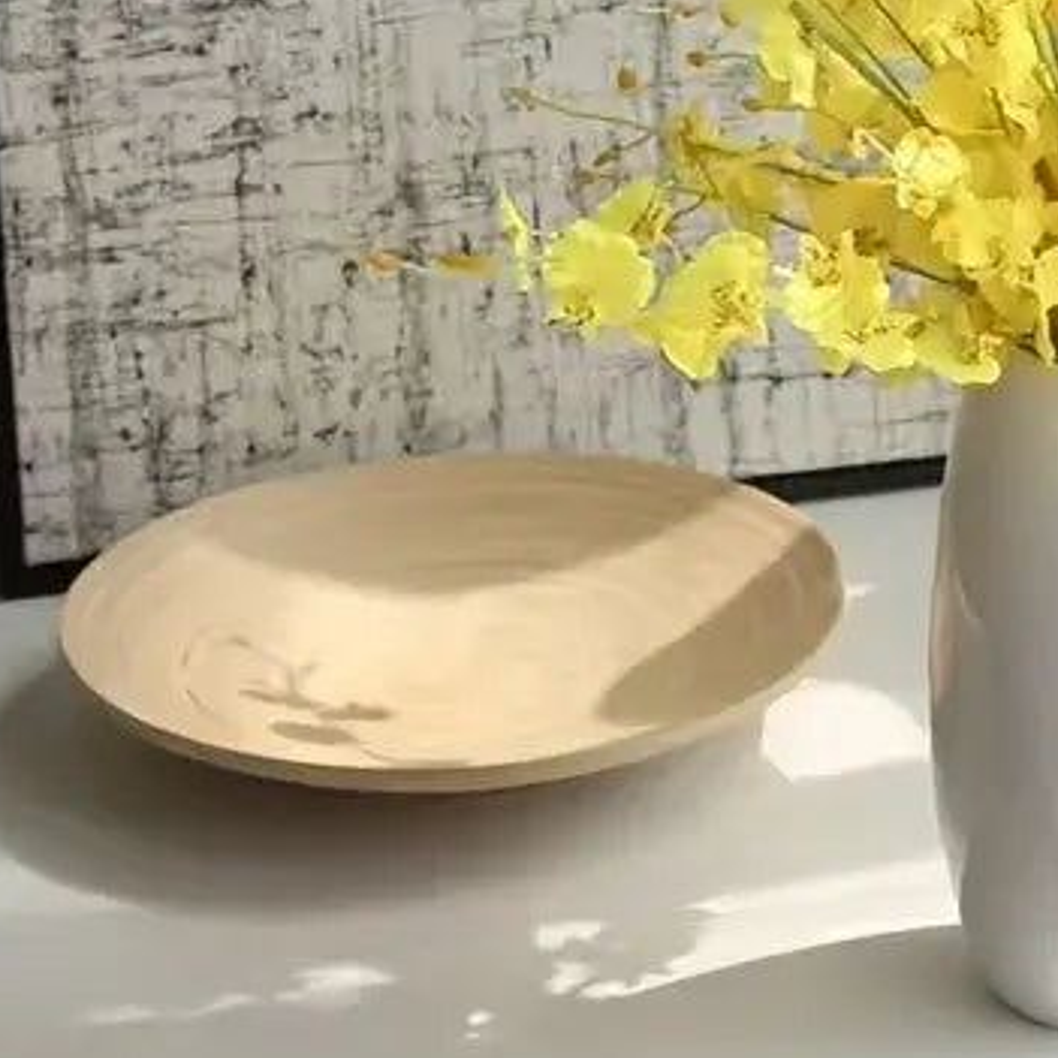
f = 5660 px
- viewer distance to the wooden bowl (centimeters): 198
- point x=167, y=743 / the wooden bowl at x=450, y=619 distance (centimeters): 15
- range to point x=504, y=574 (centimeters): 201
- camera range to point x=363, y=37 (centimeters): 210
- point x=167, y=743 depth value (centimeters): 186
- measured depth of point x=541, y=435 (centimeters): 213
